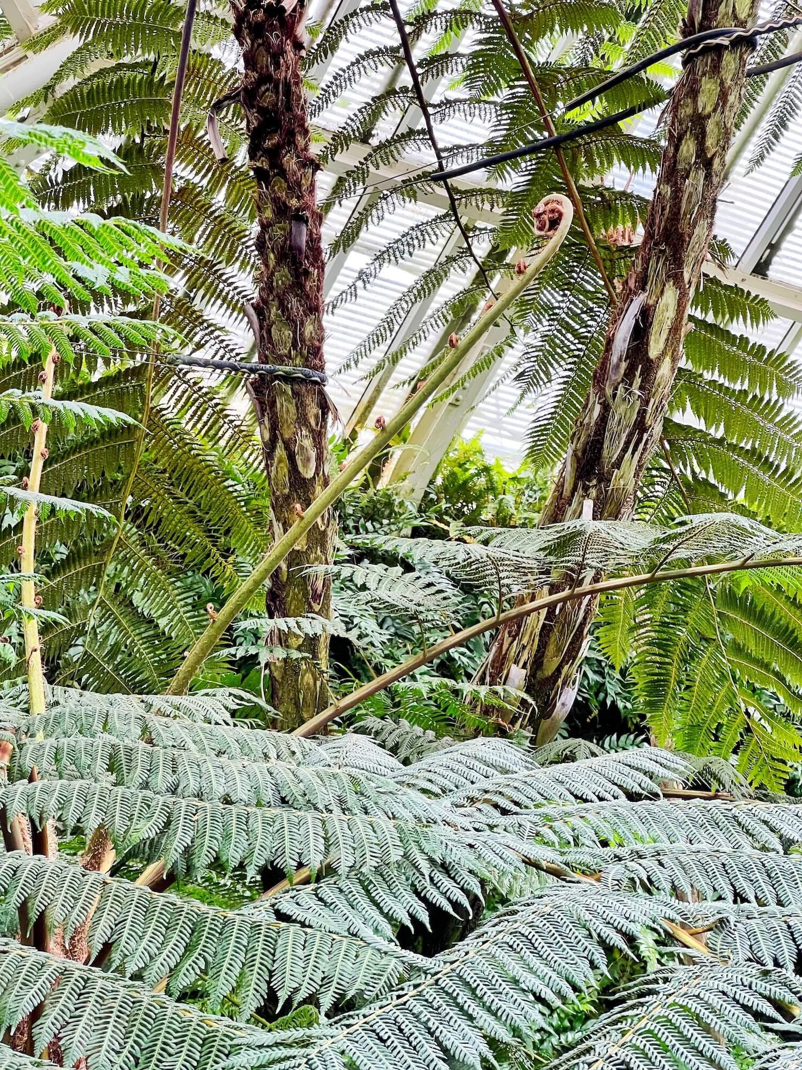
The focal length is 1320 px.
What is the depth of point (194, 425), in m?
3.647
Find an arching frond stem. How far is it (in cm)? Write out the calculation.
Position in the image: (363, 460)
Edges: (171, 691), (569, 203)
Span in the image = √((569 − 171)² + (691 − 203)²) = 630 px
Real span ≈ 125.0 cm
Depth = focal length × real span ÷ span in the image = 1320 × 125.0 ÷ 630 = 261.9 cm
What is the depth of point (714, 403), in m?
3.834
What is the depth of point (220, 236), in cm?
368.9
